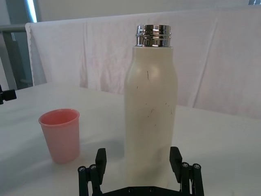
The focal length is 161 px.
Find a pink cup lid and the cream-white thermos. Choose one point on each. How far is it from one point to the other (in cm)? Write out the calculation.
Pink cup lid: at (61, 134), depth ≈ 26.4 cm
Cream-white thermos: at (151, 106), depth ≈ 17.7 cm
Offset across the image ≈ 14.6 cm
Depth offset = 26.4 − 17.7 = 8.7 cm
Total distance = √(offset across the image² + depth offset²) = √(14.6² + 8.7²) = 17.0 cm
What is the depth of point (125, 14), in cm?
85.7
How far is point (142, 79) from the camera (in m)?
0.173
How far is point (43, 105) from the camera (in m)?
0.552
